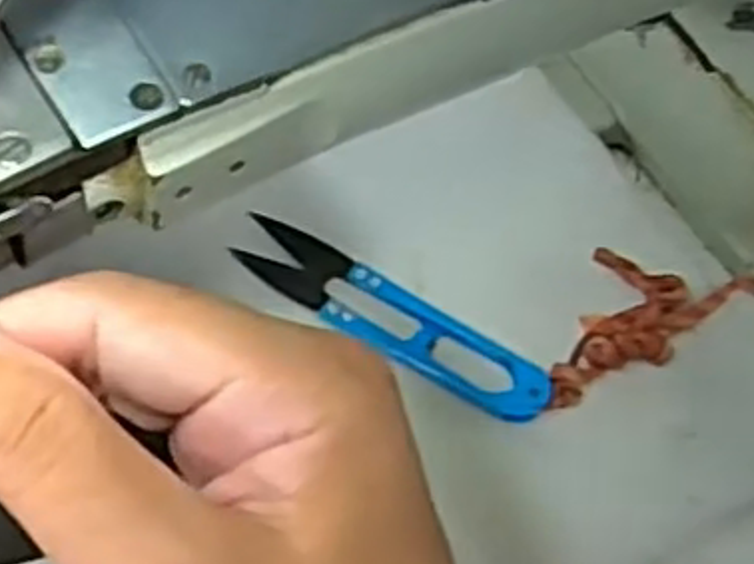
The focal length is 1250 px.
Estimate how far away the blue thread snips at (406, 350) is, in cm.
36.7
